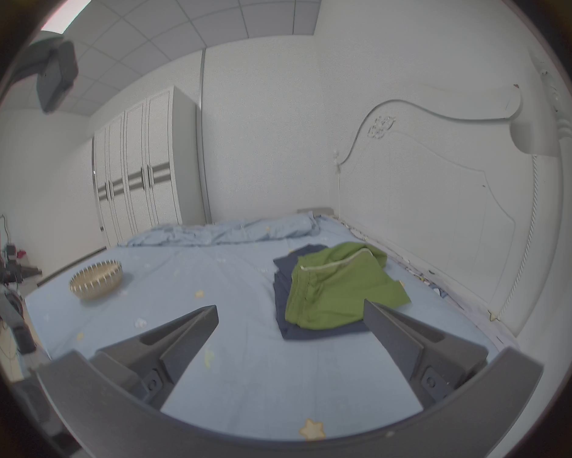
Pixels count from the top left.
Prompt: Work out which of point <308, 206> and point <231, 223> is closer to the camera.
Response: point <231, 223>

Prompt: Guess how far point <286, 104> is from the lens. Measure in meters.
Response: 1.60 metres

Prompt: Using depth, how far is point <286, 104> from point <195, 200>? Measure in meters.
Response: 1.60 metres

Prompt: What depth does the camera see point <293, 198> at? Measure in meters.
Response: 1.90 metres

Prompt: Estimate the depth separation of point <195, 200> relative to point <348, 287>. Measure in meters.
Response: 1.36 metres

